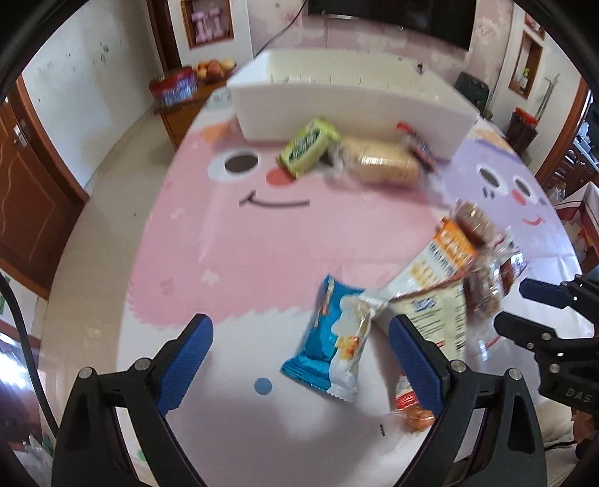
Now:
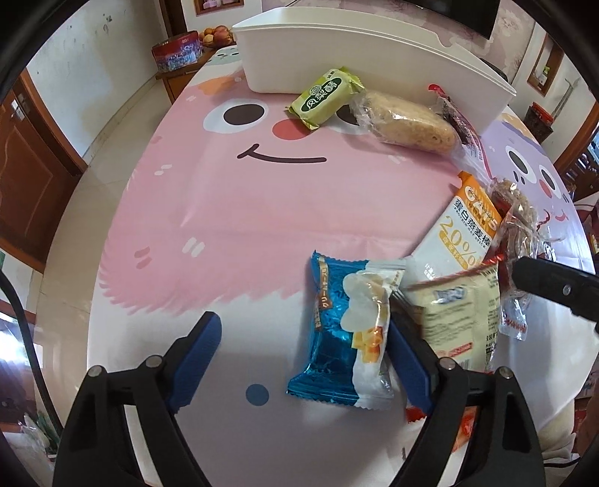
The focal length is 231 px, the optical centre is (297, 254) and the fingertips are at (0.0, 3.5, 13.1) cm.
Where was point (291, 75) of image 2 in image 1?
[278, 125]
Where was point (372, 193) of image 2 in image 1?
[347, 227]
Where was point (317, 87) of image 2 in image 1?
[300, 138]
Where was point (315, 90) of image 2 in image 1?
[298, 141]
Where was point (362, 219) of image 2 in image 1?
[339, 249]
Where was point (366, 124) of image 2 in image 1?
[341, 170]
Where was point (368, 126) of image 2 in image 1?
[343, 171]
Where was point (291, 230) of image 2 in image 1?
[284, 261]
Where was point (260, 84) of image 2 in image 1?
[252, 134]
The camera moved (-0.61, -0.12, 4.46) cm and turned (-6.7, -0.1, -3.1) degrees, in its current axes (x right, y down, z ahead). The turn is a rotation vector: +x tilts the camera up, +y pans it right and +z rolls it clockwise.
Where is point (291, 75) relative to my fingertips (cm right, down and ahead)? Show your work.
Same point in image 1: (278, 125)
Lens distortion: too large to triangulate
Estimated depth ≈ 18.0 cm
Right of the camera ≈ -0.6 cm
Down from the camera ≈ -18.0 cm
Offset = (right, down, depth) - fingertips = (-0.6, -18.0, 18.0) - (0.0, 3.5, 13.1) = (-0.6, -21.5, 4.9) cm
Would closing now pinch that exact spot? no
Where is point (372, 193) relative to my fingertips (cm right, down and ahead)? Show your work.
Same point in image 1: (347, 227)
Lens distortion: too large to triangulate
Estimated depth ≈ 15.2 cm
Right of the camera ≈ 5.2 cm
Down from the camera ≈ -4.3 cm
Offset = (right, down, depth) - fingertips = (5.2, -4.3, 15.2) - (0.0, 3.5, 13.1) = (5.2, -7.8, 2.1) cm
Would closing now pinch that exact spot? no
